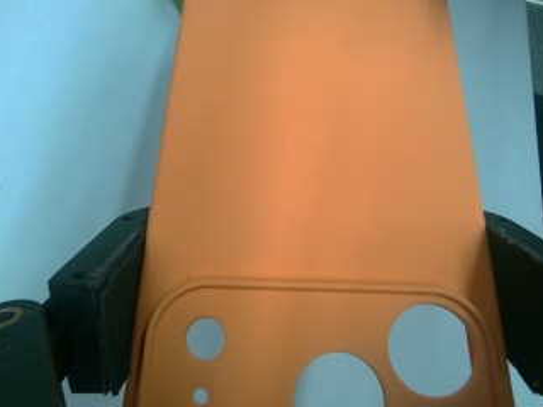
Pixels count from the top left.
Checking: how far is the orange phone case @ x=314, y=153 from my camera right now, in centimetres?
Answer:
8.6 centimetres
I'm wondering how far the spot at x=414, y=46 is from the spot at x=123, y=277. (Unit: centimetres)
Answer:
8.9 centimetres
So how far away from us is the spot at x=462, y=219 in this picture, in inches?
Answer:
3.2 inches
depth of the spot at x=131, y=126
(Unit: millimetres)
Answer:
181 millimetres
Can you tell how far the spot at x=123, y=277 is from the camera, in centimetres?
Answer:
7.0 centimetres
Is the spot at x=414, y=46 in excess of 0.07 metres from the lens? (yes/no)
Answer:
yes
